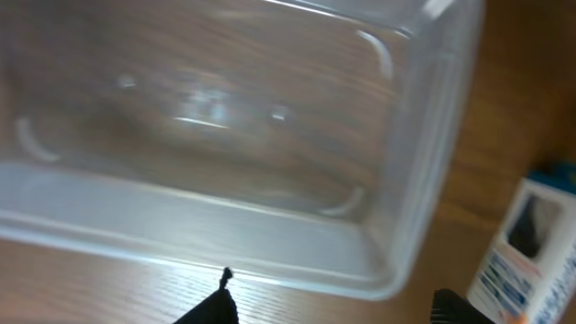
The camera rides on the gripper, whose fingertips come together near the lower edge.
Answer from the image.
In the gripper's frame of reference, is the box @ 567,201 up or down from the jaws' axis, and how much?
Shift 3.8 cm down.
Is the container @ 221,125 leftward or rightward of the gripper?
It's left for the container @ 221,125.
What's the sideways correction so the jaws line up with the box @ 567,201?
Something like 16.1 cm to the right.
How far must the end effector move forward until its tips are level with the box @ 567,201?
14.6 cm.
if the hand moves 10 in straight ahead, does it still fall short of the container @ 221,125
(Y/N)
N
